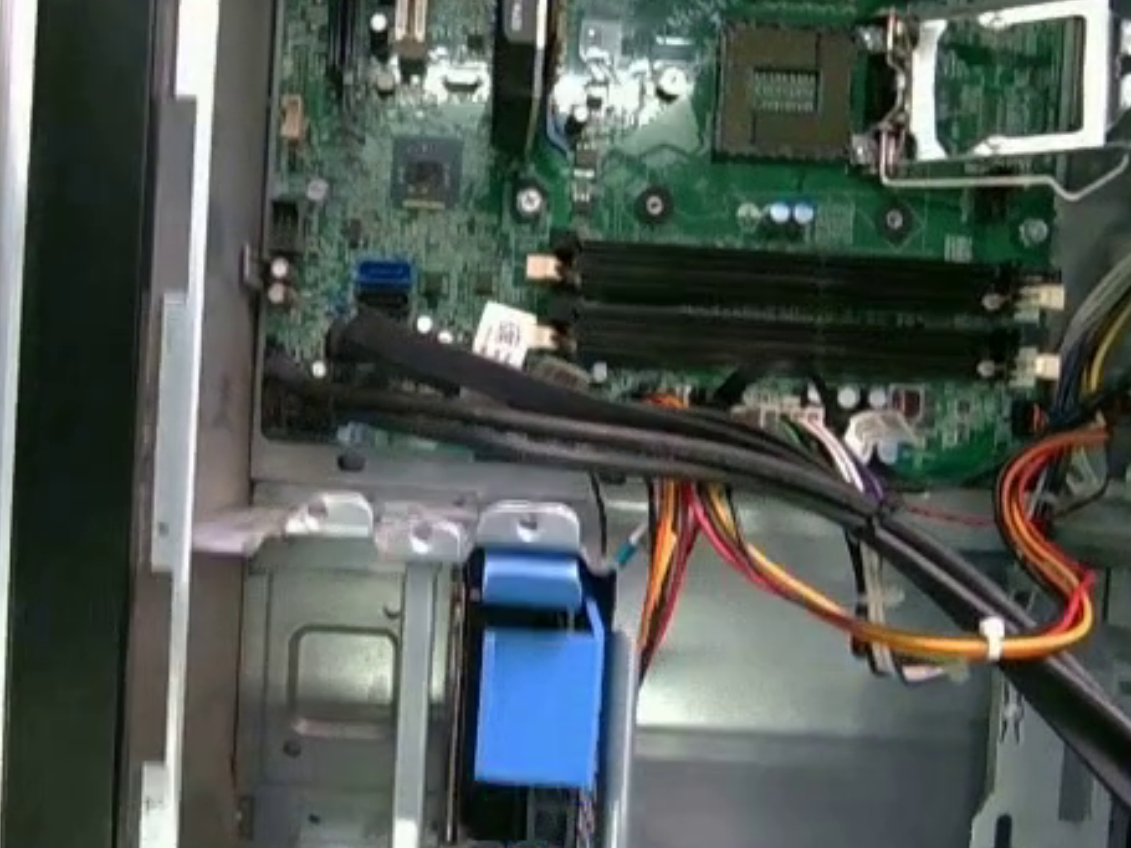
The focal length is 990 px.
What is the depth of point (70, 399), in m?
0.152
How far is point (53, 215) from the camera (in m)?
0.151
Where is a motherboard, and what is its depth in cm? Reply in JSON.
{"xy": [577, 115], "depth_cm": 29.6}
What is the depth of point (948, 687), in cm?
32.4
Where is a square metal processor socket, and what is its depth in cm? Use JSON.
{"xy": [781, 73], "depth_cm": 30.2}
